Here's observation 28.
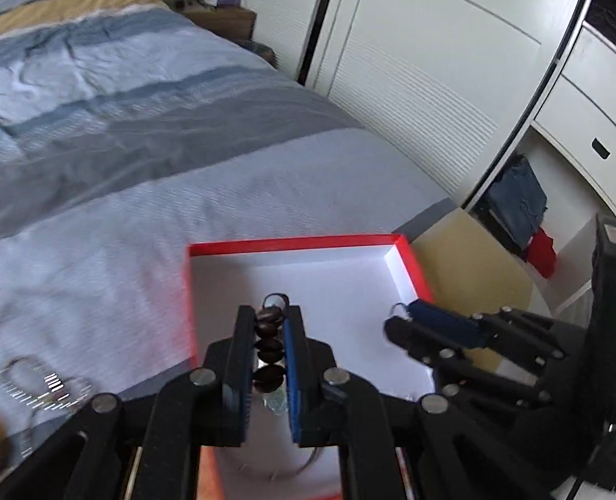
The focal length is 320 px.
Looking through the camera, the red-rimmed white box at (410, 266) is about 0.302 meters away.
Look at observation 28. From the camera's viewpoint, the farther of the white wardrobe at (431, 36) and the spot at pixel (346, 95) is the spot at pixel (346, 95).
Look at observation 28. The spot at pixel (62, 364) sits 0.176 meters from the camera.
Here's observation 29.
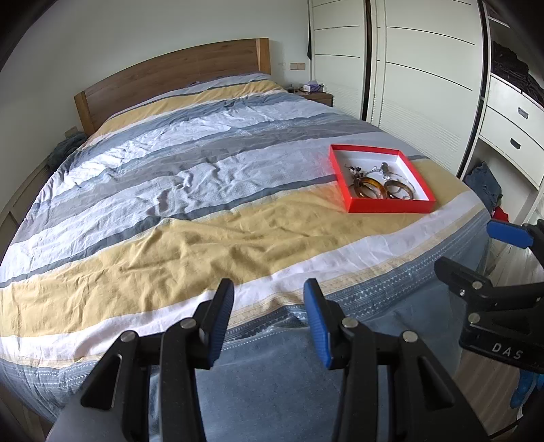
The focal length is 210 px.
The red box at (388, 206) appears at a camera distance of 0.350 meters.
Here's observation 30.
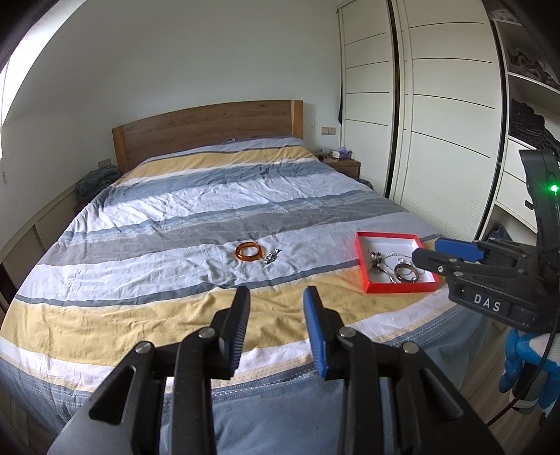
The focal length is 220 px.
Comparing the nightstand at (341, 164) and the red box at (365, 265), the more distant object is the nightstand.
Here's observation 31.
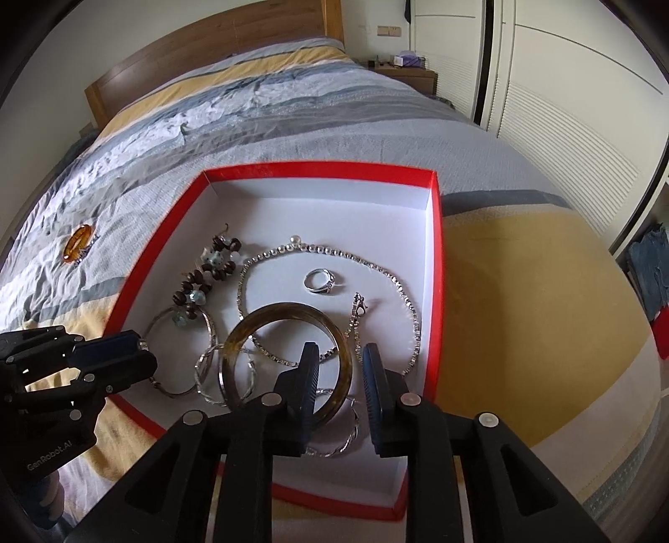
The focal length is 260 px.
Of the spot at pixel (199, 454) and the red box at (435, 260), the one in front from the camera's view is the spot at pixel (199, 454).
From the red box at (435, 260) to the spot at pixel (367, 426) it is 0.097 meters.
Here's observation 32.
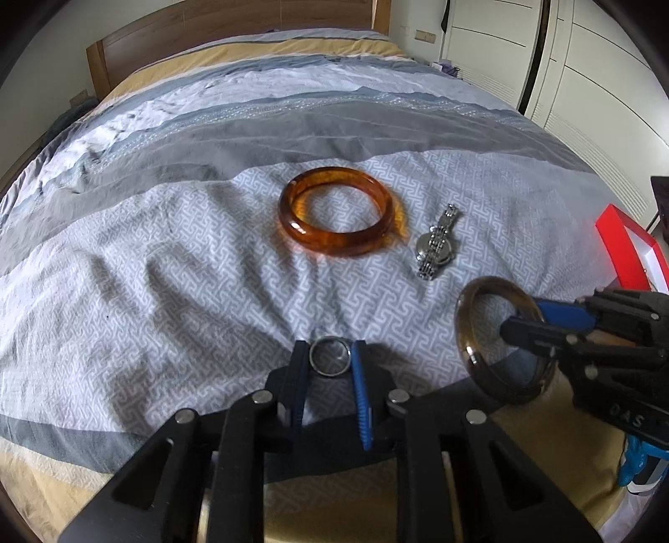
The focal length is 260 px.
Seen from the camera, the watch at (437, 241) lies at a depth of 0.146 meters.
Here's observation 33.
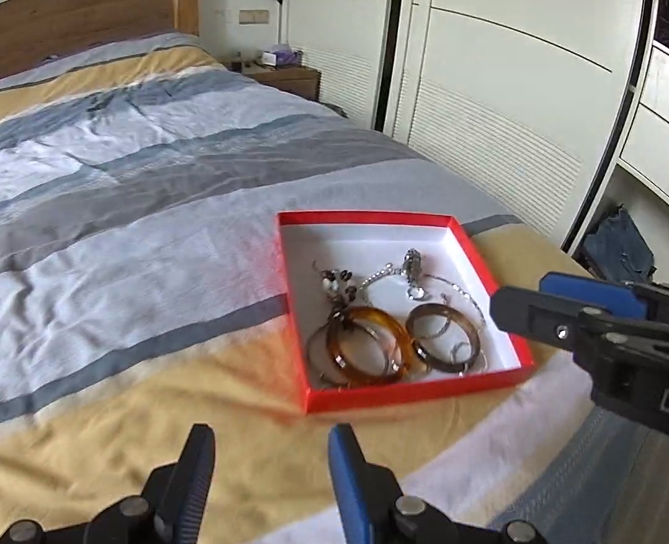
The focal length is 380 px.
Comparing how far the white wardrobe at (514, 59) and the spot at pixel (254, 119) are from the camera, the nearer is the spot at pixel (254, 119).
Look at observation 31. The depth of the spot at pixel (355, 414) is 0.122 meters.
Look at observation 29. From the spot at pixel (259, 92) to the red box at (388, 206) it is 1.349 meters.
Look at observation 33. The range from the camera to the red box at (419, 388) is 0.270 meters.
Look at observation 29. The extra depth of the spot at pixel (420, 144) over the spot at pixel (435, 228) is 0.726 meters.
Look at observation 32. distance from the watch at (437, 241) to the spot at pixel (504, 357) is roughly 0.079 meters
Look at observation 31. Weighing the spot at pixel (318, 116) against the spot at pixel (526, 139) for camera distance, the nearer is the spot at pixel (318, 116).
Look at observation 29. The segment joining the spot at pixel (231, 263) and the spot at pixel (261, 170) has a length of 0.255 meters.
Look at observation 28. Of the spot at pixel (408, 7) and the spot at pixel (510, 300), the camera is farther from the spot at pixel (408, 7).
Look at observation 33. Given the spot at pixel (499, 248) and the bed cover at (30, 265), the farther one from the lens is the spot at pixel (499, 248).
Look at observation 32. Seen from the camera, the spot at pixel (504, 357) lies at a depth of 0.109 meters.
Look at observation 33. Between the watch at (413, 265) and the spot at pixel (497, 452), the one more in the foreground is the spot at pixel (497, 452).
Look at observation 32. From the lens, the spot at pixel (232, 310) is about 0.115 meters away.
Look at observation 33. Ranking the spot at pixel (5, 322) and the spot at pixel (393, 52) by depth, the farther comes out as the spot at pixel (393, 52).
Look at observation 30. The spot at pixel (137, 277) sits 0.496 meters from the camera.
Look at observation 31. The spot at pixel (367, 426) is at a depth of 0.119 meters.
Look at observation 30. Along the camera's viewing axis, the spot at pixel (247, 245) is 0.627 meters out.
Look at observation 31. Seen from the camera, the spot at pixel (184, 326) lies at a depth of 0.158 meters.
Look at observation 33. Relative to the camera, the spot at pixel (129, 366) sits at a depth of 0.266 meters.
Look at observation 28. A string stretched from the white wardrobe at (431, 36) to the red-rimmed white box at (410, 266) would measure 0.969 meters.
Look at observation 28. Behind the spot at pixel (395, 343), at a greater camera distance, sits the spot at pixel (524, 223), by 0.905 meters.
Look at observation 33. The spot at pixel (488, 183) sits 1.253 meters from the camera.
